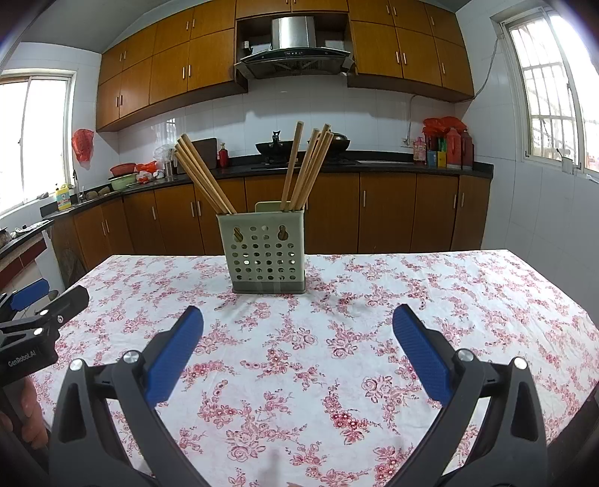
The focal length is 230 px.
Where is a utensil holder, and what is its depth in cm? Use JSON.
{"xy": [262, 244], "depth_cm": 35.0}
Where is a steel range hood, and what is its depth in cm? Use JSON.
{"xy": [294, 53], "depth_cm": 121.0}
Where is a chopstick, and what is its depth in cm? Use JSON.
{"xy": [184, 137], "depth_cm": 25.8}
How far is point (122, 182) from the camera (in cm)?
170.9
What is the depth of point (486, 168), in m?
1.36
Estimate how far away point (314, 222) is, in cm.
155.4
